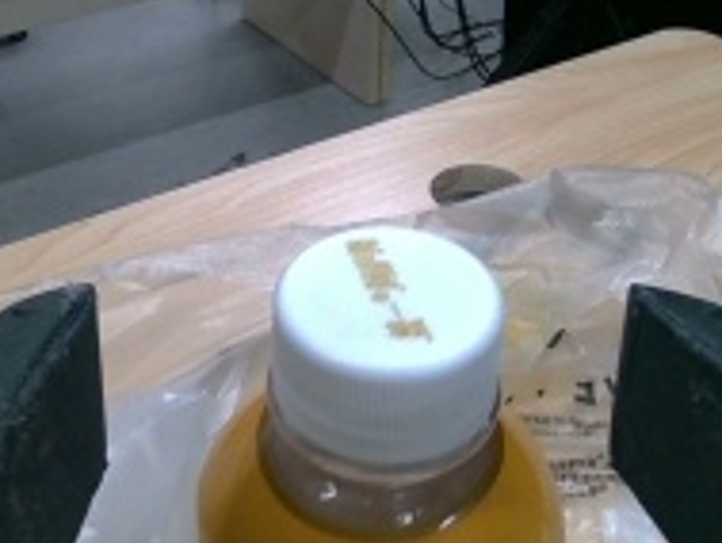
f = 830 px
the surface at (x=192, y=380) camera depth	247 millimetres.
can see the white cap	YES.
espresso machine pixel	No espresso machine in this image.
